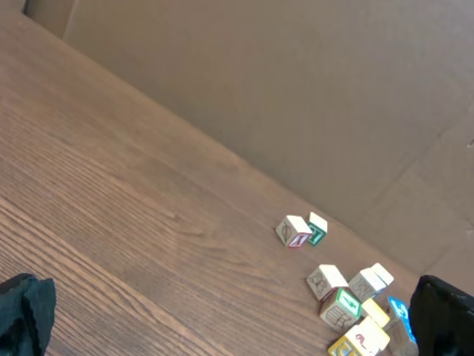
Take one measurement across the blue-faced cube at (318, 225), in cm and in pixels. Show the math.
Actual size ≈ 4.1 cm
Endpoints: (318, 215), (318, 243)
Size in pixels = 243 - 215 = 28 px
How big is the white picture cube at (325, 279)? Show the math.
Actual size ≈ 3.8 cm
Endpoints: (311, 288), (339, 272)
Size in pixels = sqrt((339 - 311)^2 + (288 - 272)^2) = 32 px
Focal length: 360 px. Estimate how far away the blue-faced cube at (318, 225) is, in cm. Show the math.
Depth = focal length * actual size / size in pixels = 360 * 4.1 / 28 = 52.7 cm
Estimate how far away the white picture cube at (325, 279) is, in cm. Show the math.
Depth = focal length * actual size / size in pixels = 360 * 3.8 / 32 = 42.8 cm
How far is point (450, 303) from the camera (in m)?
0.077
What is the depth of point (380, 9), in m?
0.515
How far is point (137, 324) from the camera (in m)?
0.274
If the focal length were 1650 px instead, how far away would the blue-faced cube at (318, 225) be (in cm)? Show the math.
Depth = focal length * actual size / size in pixels = 1650 * 4.1 / 28 = 241.6 cm
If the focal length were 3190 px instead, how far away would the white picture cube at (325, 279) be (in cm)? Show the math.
Depth = focal length * actual size / size in pixels = 3190 * 3.8 / 32 = 378.8 cm
